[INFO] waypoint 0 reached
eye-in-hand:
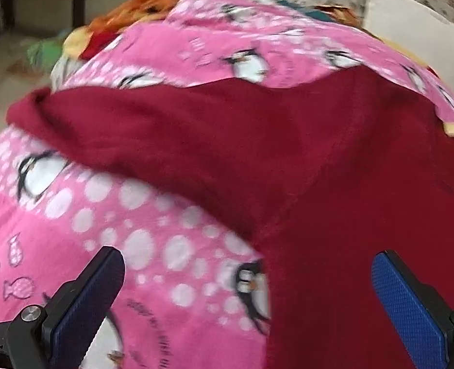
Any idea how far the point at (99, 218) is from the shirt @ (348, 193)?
0.171 m

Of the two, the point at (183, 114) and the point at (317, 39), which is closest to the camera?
The point at (183, 114)

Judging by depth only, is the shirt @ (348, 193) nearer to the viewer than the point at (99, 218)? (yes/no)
No

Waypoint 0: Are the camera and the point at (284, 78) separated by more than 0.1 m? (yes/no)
Yes

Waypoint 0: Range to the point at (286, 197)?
0.199 m

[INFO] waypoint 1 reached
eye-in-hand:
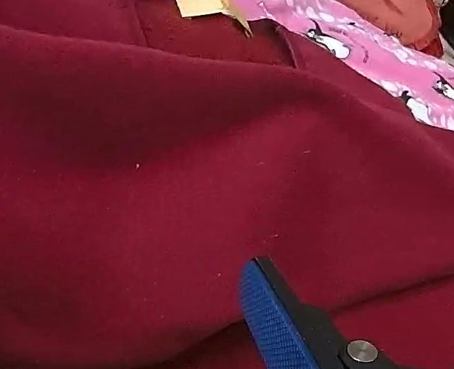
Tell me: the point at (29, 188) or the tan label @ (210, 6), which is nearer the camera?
The point at (29, 188)

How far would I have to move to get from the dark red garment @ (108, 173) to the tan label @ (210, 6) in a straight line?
0.129 m

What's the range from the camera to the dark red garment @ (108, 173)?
0.142 m

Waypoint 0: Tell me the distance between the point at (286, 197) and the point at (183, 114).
0.095 m

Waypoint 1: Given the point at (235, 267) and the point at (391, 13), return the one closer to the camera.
The point at (235, 267)

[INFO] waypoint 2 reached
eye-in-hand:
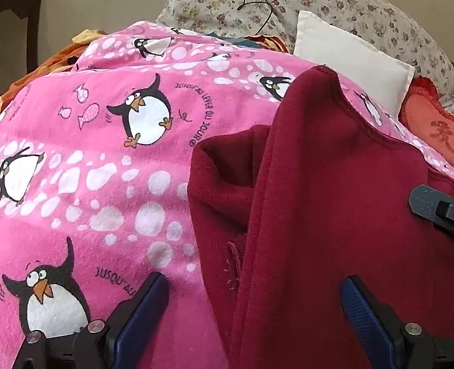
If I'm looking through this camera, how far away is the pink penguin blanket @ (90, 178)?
0.134 m

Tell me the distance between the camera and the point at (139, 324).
0.076 m

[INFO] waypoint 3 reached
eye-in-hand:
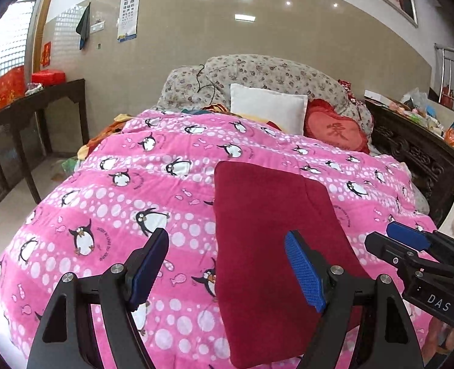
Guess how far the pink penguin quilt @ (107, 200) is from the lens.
0.256 m

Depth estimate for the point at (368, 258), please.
0.243 m

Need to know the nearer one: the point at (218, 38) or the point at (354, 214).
The point at (354, 214)

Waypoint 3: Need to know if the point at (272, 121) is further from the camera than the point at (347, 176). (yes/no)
Yes

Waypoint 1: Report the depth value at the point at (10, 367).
0.104 m

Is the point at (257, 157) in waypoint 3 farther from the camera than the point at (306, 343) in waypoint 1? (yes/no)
Yes

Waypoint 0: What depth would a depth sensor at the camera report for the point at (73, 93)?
0.254 m

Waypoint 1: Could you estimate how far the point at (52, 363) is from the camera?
0.110 m

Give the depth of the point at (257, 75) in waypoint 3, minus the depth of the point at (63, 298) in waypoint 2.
0.832 m

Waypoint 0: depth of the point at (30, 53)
1.102 m

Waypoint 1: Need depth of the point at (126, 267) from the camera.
0.132 m

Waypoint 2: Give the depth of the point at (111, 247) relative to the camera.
0.107 m

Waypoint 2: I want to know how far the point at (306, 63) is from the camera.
0.242 m

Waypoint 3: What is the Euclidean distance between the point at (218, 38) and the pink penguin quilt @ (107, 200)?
1.201 m

